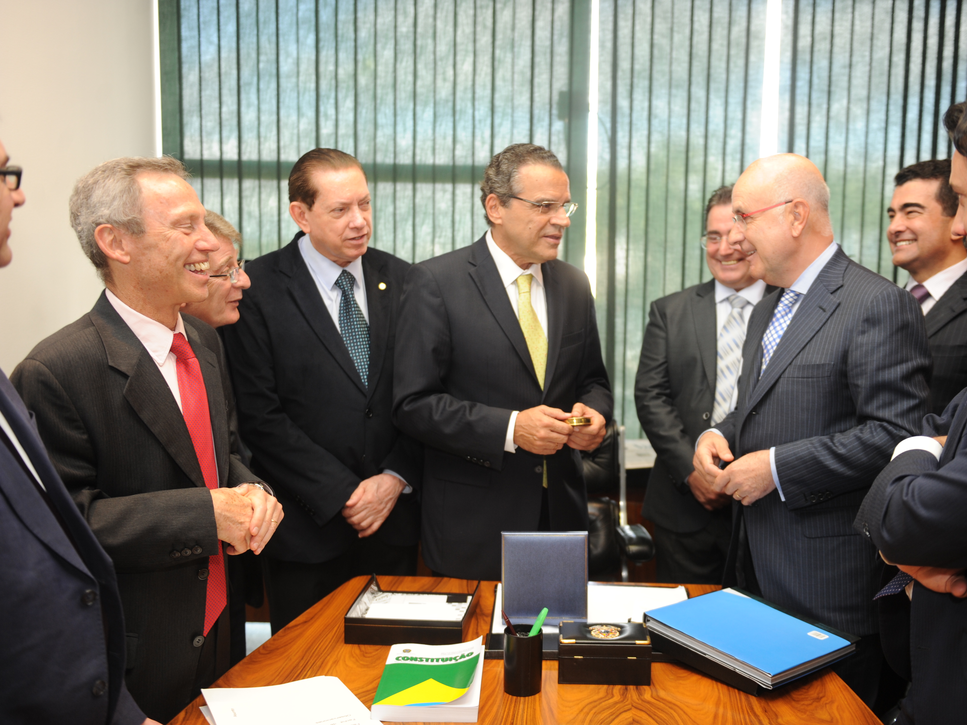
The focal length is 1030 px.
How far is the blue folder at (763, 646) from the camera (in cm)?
182.8
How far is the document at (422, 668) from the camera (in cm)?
167.3
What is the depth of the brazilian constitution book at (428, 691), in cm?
167.3
